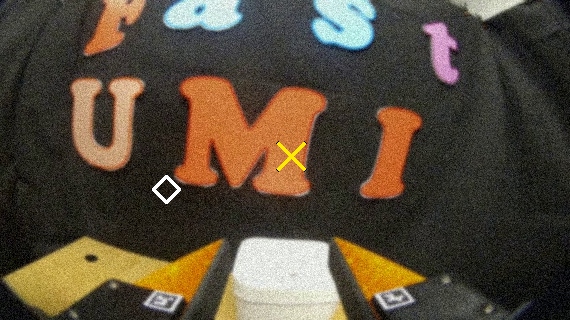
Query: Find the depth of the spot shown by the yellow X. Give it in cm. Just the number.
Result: 52.7
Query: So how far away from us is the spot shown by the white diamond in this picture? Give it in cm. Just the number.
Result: 52.4
